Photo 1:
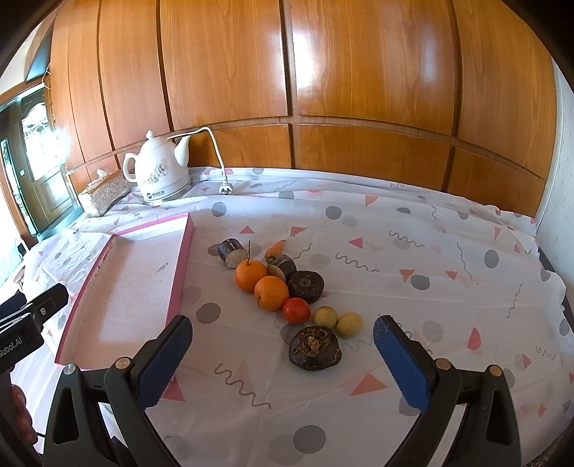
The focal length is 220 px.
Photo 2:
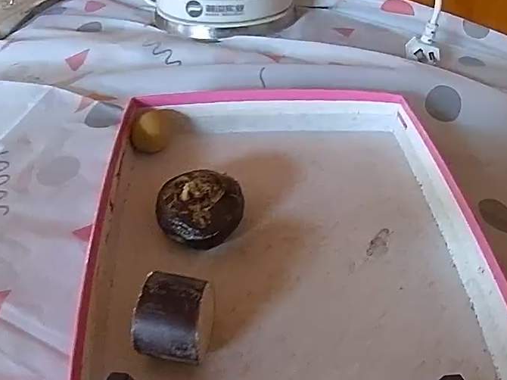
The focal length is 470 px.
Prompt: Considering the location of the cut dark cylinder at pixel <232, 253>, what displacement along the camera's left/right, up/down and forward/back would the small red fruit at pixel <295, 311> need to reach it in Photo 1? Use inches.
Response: left: 3.1 in, up: 2.3 in, forward: 2.5 in

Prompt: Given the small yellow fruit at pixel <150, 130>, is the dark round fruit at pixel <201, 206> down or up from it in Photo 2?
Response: down

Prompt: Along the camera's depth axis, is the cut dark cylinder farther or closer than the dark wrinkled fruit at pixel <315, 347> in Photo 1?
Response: farther

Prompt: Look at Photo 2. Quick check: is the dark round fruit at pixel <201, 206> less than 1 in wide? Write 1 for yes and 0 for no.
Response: 0

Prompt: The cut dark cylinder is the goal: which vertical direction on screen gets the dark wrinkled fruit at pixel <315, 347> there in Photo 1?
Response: up

